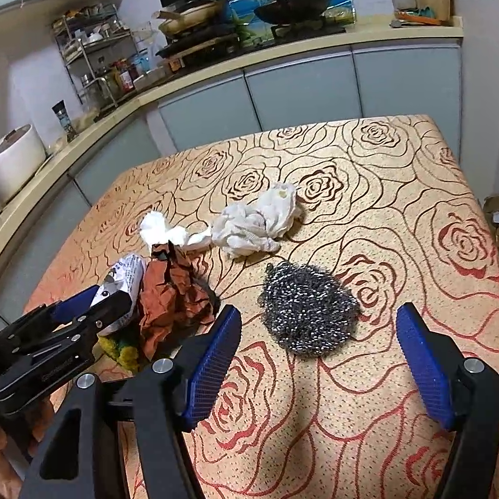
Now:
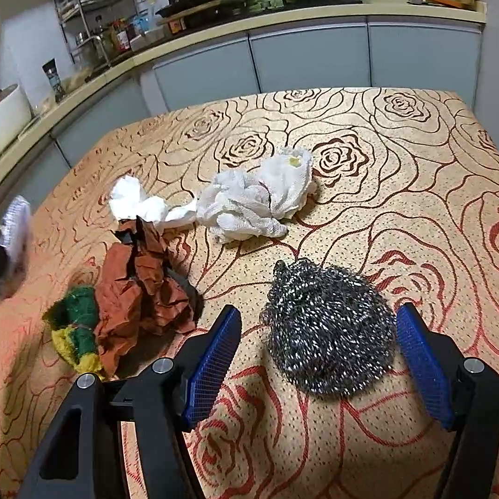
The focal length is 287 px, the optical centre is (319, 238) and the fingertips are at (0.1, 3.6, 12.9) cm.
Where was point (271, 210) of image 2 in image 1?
[266, 231]
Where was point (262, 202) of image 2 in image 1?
[259, 226]
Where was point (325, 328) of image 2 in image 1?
[304, 311]
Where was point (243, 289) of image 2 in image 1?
[248, 290]
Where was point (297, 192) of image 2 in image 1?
[285, 217]
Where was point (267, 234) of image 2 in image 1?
[265, 249]
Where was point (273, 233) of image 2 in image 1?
[269, 248]
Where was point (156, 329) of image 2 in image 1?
[186, 321]
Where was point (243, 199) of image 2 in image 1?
[245, 225]
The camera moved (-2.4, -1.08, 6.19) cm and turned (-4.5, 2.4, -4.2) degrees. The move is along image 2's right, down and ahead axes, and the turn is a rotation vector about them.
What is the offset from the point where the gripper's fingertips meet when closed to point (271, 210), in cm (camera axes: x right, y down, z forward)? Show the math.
Same point in image 1: (266, 231)
Lens distortion: small
With the camera's turn undone = (266, 231) rotated by (4.5, -2.4, 4.2) degrees = (255, 204)
Shift in x = 255 - 271 = -16 px
Pixels from centre = 255 - 319 = -64 px
Depth = (focal length * move right - pixels from centre * move ahead) / shift = (287 * (-2.4) - (-64) * 6.19) / (-16) = (-688.8 - (-396.16)) / (-16) = -292.64 / (-16) = 18.3 cm
Right of the camera = (x - centre x) * depth / focal length = (271 - 319) * 18.3 / 287 = -3.1 cm
Down from the camera = (y - centre y) * depth / focal length = (210 - 238) * 18.3 / 287 = -1.8 cm
Offset = (right, down, depth) - fingertips = (-3.1, -1.8, 18.3) - (0.1, 3.6, 12.9) = (-3.2, -5.4, 5.4) cm
Between the fingers? no
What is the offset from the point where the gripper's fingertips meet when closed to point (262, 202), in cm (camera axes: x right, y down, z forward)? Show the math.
Same point in image 1: (259, 226)
Lens distortion: small
With the camera's turn undone = (259, 226) rotated by (4.5, -2.4, 4.2) degrees = (248, 198)
Shift in x = 248 - 262 = -14 px
Pixels from centre = 248 - 319 = -71 px
Depth = (focal length * move right - pixels from centre * move ahead) / shift = (287 * (-2.4) - (-71) * 6.19) / (-14) = (-688.8 - (-439.49)) / (-14) = -249.31 / (-14) = 17.8 cm
Right of the camera = (x - centre x) * depth / focal length = (262 - 319) * 17.8 / 287 = -3.5 cm
Down from the camera = (y - centre y) * depth / focal length = (202 - 238) * 17.8 / 287 = -2.2 cm
Offset = (right, down, depth) - fingertips = (-3.5, -2.2, 17.8) - (0.1, 3.6, 12.9) = (-3.6, -5.8, 4.9) cm
Between the fingers? no
